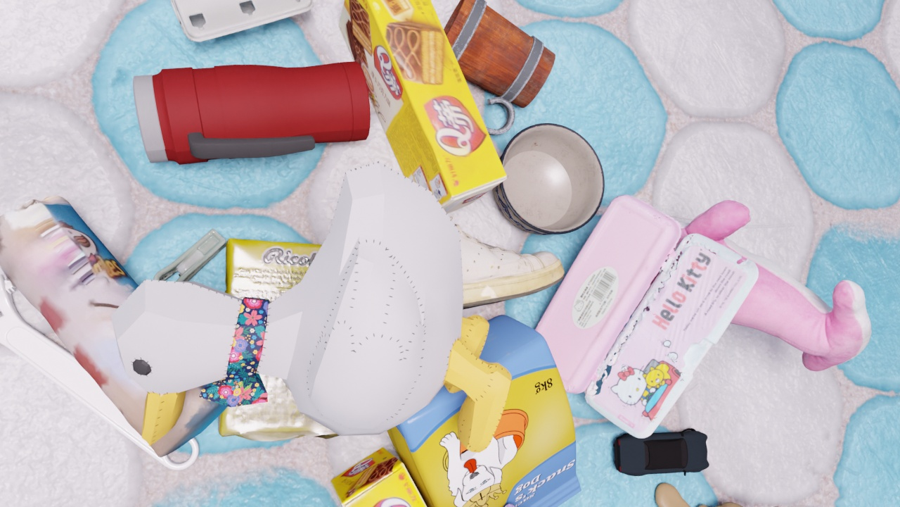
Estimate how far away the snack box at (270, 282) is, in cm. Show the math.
Endpoints: (284, 242), (277, 440)
Actual size: about 18.4 cm
Size in the image = sqrt((284 - 277)^2 + (440 - 242)^2) = 198 px
Focal length: about 650 px
Depth = focal length * actual size / size in the image = 650 * 18.4 / 198 = 60.4 cm
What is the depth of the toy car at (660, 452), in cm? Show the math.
Endpoints: (613, 457), (707, 450)
Actual size: about 10.0 cm
Size in the image = sqrt((707 - 613)^2 + (457 - 450)^2) = 94 px
Depth = focal length * actual size / size in the image = 650 * 10.0 / 94 = 69.1 cm
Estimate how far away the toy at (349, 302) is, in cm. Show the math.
Endpoints: (112, 322), (488, 325)
Actual size: about 26.6 cm
Size in the image = sqrt((488 - 112)^2 + (325 - 322)^2) = 376 px
Depth = focal length * actual size / size in the image = 650 * 26.6 / 376 = 46.0 cm
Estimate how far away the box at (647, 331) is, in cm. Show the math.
Endpoints: (707, 236), (592, 408)
Actual size: about 19.9 cm
Size in the image = sqrt((707 - 592)^2 + (408 - 236)^2) = 207 px
Depth = focal length * actual size / size in the image = 650 * 19.9 / 207 = 62.5 cm
